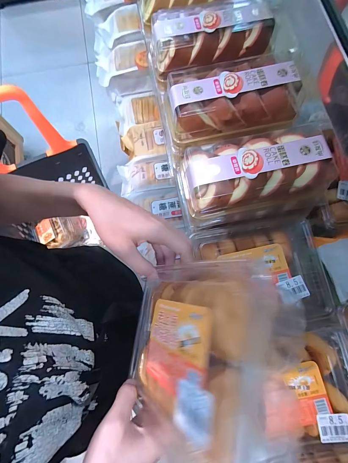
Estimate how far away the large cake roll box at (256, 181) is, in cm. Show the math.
Edge pixels: (180, 195), (335, 167)
Actual span ≈ 22.4 cm
Span in pixels = sqrt((335 - 180)^2 + (195 - 167)^2) = 158 px
Focal length ≈ 240 px
Depth = focal length * actual span / span in pixels = 240 * 22.4 / 158 = 34.0 cm
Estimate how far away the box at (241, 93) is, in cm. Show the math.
Edge pixels: (164, 107), (301, 80)
Actual span ≈ 21.0 cm
Span in pixels = sqrt((301 - 164)^2 + (107 - 80)^2) = 140 px
Depth = focal length * actual span / span in pixels = 240 * 21.0 / 140 = 36.0 cm
